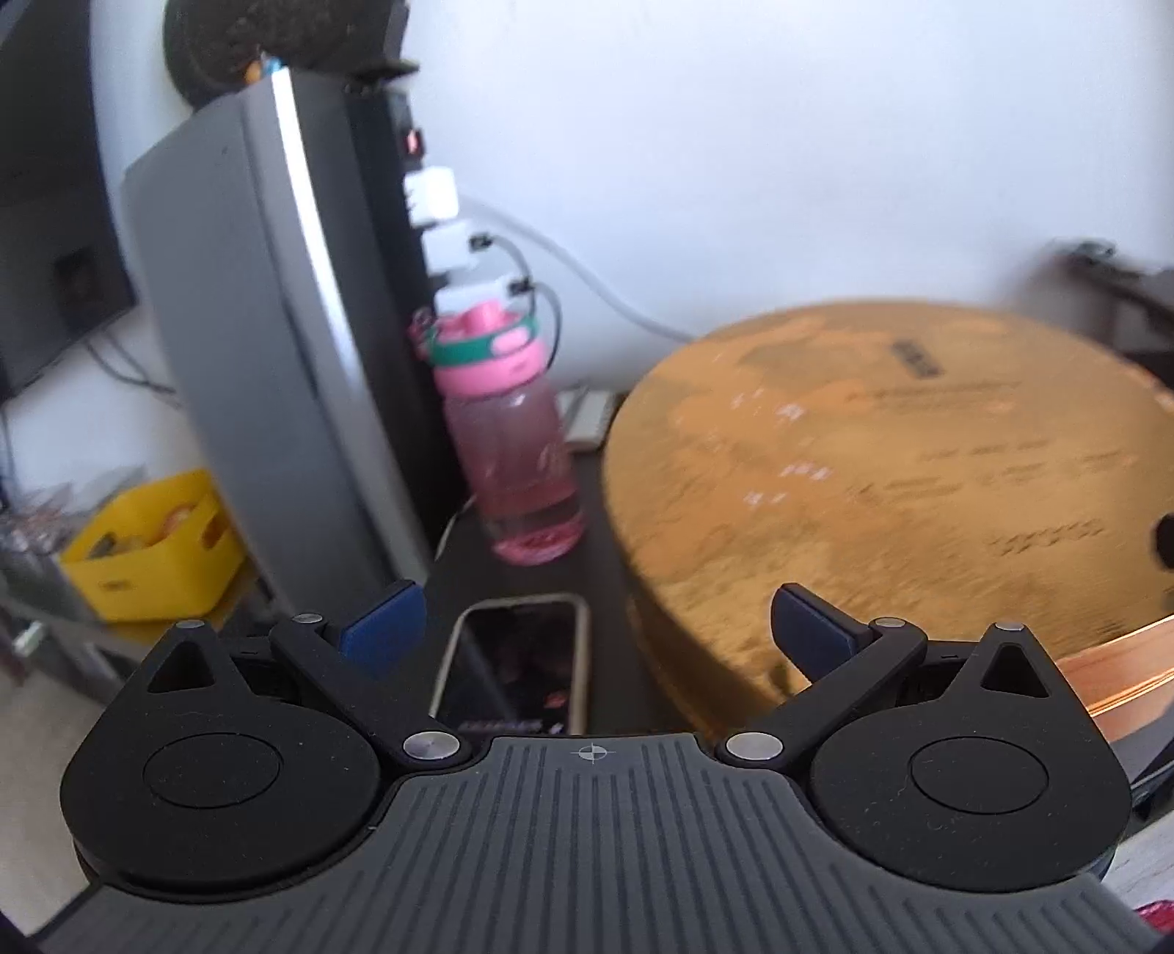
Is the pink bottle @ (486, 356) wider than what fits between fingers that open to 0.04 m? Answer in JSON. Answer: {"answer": true}
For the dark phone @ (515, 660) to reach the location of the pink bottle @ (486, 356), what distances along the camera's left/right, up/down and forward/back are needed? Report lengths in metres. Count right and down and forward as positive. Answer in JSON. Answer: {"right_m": -0.016, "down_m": -0.169, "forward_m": 0.006}
